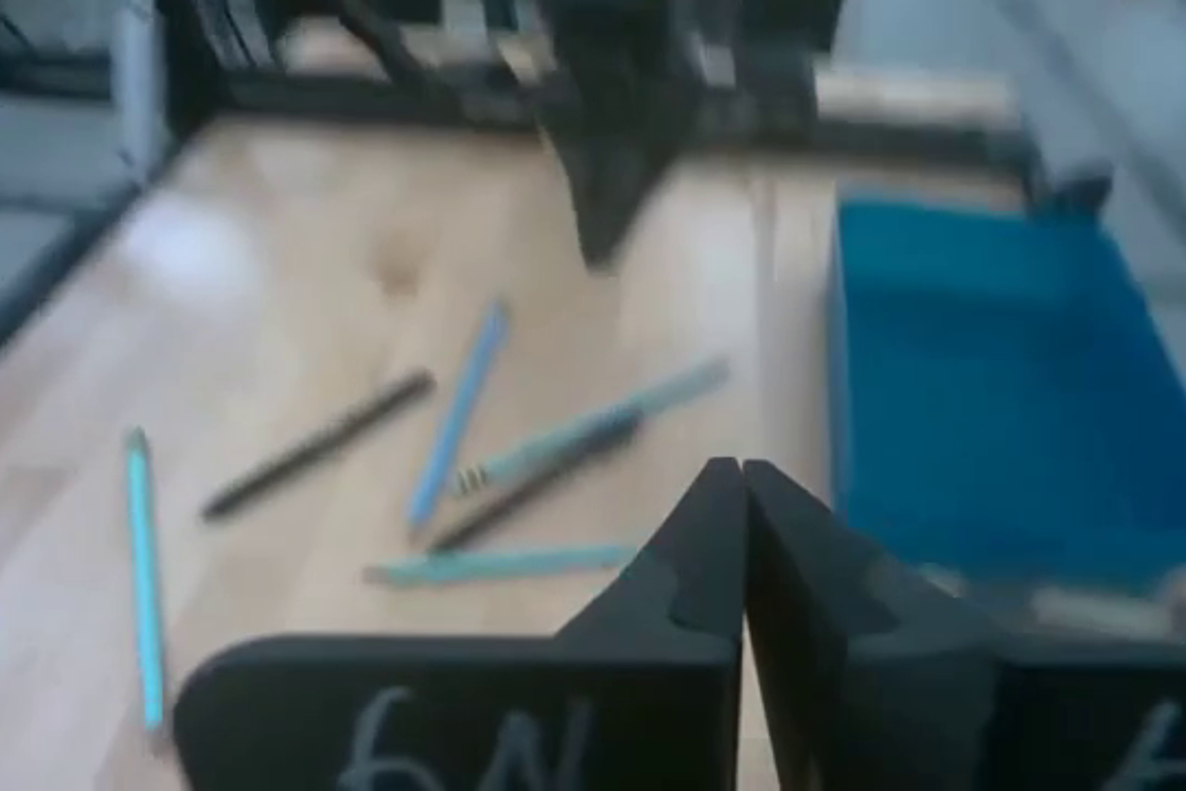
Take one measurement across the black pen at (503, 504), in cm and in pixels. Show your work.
Physical size ≈ 14.0 cm
Opposite edges: (428, 552), (641, 417)
Apparent size = √((641 - 428)² + (552 - 417)²) = 252 px
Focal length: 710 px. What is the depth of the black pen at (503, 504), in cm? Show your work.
Distance from the camera = focal length × physical size / apparent size = 710 × 14.0 / 252 = 39.4 cm
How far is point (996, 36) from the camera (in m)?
2.96
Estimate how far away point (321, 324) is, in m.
0.47
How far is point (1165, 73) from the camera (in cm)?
278.3
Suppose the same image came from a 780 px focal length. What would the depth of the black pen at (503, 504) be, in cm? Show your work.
Distance from the camera = focal length × physical size / apparent size = 780 × 14.0 / 252 = 43.3 cm
